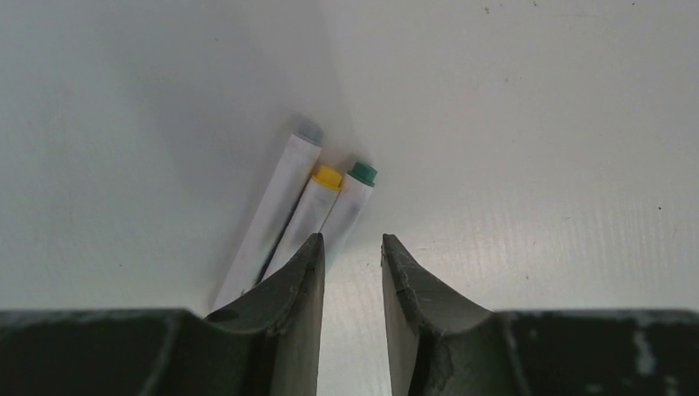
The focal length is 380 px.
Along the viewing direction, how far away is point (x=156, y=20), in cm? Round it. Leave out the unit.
14
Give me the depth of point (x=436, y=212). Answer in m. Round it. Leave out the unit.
0.17
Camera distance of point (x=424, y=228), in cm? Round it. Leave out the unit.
17
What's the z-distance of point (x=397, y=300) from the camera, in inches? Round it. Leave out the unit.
3
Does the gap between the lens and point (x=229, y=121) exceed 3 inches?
yes
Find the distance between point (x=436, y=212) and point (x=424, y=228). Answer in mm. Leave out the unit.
9
